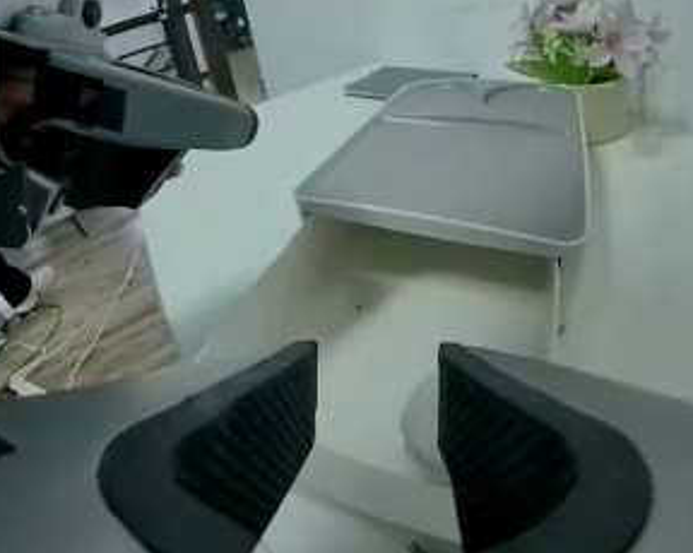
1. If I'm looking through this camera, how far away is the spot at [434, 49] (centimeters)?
approximately 62 centimeters
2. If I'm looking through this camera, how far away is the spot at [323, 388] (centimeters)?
approximately 23 centimeters
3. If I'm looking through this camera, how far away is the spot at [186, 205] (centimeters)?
approximately 44 centimeters
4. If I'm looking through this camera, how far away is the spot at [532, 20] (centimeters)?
approximately 31 centimeters
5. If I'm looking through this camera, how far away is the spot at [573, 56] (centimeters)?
approximately 29 centimeters
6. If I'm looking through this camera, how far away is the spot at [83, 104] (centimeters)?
approximately 14 centimeters
